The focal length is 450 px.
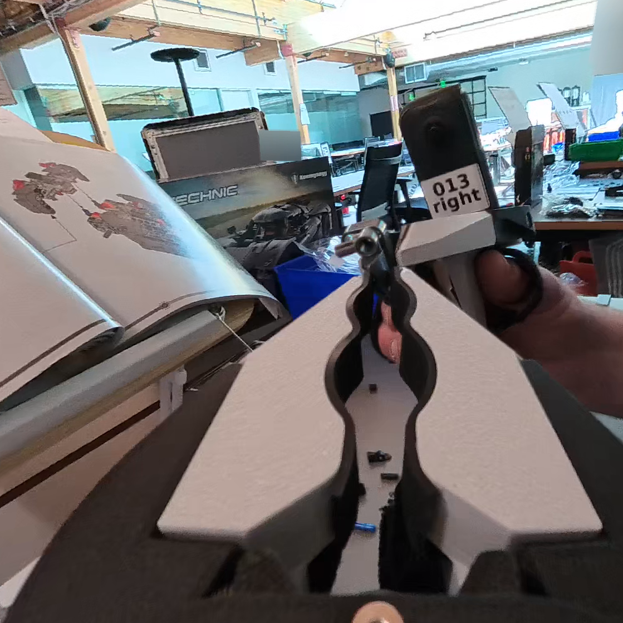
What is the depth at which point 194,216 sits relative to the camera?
0.702m

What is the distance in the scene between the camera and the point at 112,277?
1.024 feet

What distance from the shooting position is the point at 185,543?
6.5cm

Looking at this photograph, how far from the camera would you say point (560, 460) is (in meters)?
0.067

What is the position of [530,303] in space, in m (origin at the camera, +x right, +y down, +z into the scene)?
(0.119, -0.005, 0.226)

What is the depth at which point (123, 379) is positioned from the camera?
0.953ft

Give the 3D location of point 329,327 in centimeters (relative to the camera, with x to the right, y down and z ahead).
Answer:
(0.5, 0.4, 10.6)

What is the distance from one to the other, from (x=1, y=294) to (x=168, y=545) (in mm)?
236

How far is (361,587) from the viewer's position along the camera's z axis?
301mm

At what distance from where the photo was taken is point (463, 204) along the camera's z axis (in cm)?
28.5

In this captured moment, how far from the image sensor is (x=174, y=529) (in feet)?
0.219

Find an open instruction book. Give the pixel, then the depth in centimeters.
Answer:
(20, 250), 27.6 centimeters

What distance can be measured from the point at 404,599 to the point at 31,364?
0.237m
